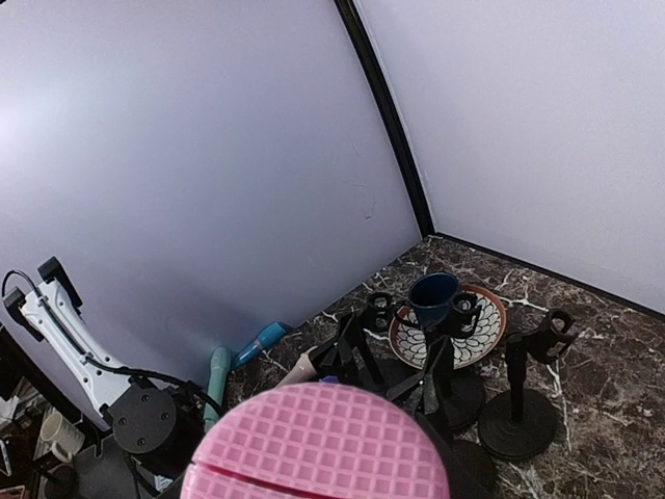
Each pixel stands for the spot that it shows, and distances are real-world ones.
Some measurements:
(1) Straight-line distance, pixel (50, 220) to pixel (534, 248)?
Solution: Around 960 mm
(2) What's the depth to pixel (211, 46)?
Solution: Around 600 mm
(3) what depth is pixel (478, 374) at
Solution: Around 497 mm
